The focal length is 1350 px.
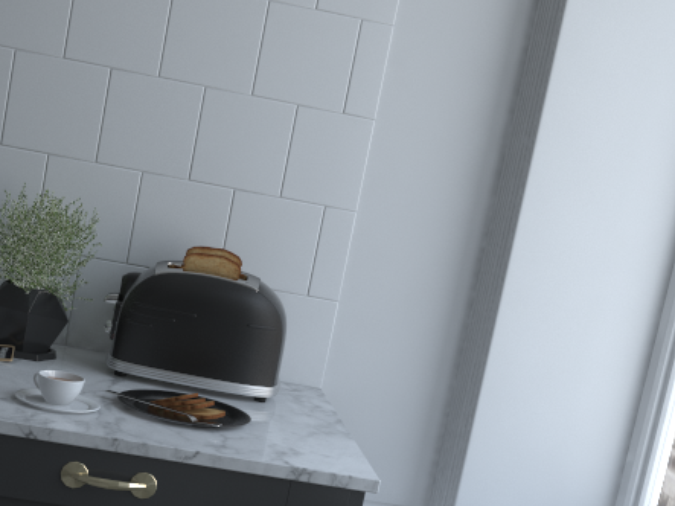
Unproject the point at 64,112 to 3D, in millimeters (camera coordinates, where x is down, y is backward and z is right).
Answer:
(-246, -2379, -478)

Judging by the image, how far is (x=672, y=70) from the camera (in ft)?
8.01

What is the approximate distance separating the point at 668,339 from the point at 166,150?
96cm

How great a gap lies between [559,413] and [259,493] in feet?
2.63

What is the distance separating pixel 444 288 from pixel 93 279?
0.64 meters

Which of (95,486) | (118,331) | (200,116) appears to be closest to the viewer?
(95,486)

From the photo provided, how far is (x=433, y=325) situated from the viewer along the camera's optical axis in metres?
2.52

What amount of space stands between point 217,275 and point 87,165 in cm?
34

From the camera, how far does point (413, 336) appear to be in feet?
8.26

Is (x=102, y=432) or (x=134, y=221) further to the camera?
(x=134, y=221)

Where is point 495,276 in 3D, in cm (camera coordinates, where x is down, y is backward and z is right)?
(4, -246, 29)

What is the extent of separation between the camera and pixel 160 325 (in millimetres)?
2218

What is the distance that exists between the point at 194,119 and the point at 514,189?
1.92 ft

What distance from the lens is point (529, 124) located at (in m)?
2.44

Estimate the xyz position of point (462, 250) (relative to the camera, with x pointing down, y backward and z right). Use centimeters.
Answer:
(0, -251, 23)

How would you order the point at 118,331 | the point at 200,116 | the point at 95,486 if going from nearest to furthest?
the point at 95,486
the point at 118,331
the point at 200,116

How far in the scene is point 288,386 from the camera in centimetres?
246

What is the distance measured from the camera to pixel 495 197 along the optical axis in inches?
98.8

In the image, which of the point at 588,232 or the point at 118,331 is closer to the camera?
the point at 118,331

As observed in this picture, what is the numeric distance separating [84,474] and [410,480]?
2.88 feet

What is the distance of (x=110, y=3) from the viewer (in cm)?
237

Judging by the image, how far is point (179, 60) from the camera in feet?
7.87

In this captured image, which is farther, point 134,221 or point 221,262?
point 134,221
